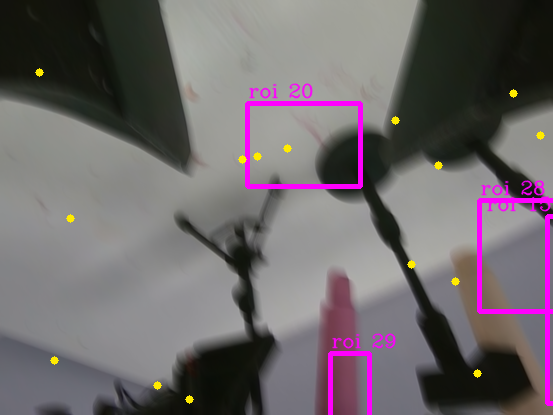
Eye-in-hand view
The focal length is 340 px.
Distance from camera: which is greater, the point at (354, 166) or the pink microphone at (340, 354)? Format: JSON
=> {"value": "point at (354, 166)"}
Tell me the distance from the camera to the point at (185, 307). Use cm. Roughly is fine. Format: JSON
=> {"value_cm": 66}
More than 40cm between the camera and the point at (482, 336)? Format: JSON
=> {"value": false}
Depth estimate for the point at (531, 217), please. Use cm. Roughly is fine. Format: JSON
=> {"value_cm": 60}
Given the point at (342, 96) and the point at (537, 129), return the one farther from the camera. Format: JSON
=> {"value": "point at (537, 129)"}
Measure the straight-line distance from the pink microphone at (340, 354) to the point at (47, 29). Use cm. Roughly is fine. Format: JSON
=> {"value_cm": 29}
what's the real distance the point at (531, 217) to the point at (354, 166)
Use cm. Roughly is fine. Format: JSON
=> {"value_cm": 39}
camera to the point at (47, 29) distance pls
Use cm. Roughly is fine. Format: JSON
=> {"value_cm": 6}
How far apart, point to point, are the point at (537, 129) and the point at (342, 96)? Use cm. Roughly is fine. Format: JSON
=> {"value_cm": 30}
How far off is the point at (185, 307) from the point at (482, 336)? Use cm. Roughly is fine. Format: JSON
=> {"value_cm": 54}
